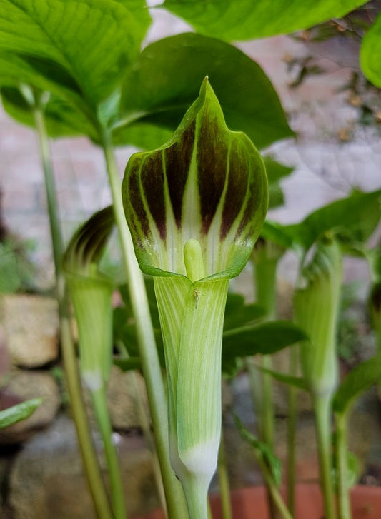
- camera depth of point (195,56): 0.322 m
- lens-to-jack-in-the-pulpit flower @ (91,297) distance: 0.365 m
- Euclidean distance the large green leaf @ (183,81) to the jack-in-the-pulpit flower @ (91,297): 0.115 m
- measured distance point (231,81) to point (307,303): 0.135 m
- front-most of point (307,303), point (231,81): point (231,81)
- depth reading for the large green leaf @ (183,81): 0.332 m
- point (194,230) camera depth: 0.297 m
